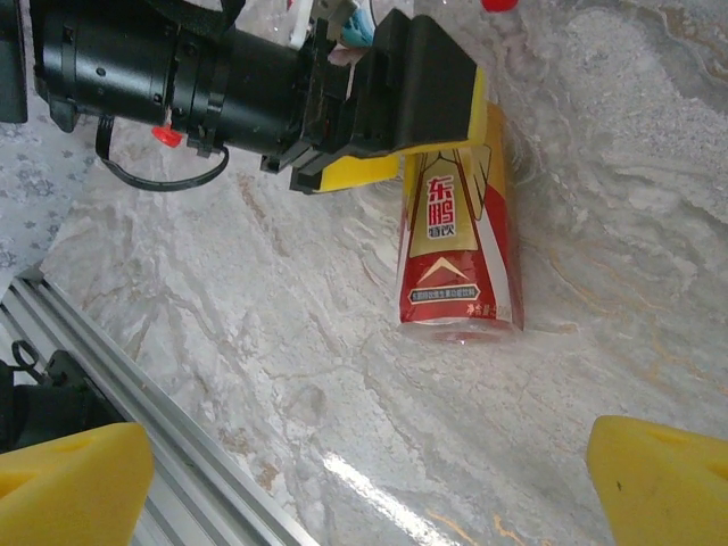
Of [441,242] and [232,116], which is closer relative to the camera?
[232,116]

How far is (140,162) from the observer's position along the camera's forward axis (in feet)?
1.82

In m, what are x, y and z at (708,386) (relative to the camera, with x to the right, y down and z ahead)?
(0.169, 0.056, 0.217)

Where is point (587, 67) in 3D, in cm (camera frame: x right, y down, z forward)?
(14.8, -13.8, 29.4)

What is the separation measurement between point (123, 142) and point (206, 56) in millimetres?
491

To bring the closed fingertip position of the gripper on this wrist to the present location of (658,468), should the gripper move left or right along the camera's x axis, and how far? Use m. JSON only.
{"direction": "right", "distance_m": 0.047}

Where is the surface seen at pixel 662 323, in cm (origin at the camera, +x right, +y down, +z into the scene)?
(15.8, 2.7, 23.4)

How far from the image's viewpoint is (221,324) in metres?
0.40

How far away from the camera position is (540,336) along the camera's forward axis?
0.26 metres

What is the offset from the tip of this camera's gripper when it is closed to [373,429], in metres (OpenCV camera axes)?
(0.004, 0.070, 0.206)

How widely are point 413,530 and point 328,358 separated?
127 mm

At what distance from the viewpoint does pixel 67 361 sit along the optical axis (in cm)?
49.7

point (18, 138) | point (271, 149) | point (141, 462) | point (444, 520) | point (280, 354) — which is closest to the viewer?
point (141, 462)

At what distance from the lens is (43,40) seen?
164mm

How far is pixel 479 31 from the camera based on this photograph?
0.35 meters

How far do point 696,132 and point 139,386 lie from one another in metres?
0.49

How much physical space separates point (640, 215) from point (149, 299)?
1.456 ft

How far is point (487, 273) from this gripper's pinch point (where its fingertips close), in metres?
0.15

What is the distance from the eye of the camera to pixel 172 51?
6.96 inches

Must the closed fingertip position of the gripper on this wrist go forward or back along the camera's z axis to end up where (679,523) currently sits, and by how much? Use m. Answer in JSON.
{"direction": "back", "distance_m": 0.025}

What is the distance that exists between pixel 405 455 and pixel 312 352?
0.10m

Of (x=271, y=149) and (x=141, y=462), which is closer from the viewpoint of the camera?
(x=141, y=462)

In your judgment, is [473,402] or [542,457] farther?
[473,402]

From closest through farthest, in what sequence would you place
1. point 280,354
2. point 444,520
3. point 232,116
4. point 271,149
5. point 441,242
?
1. point 232,116
2. point 271,149
3. point 441,242
4. point 444,520
5. point 280,354

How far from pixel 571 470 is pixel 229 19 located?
0.894 feet

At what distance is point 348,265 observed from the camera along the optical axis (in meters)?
0.35

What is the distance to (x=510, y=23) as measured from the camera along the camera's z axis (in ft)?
1.10
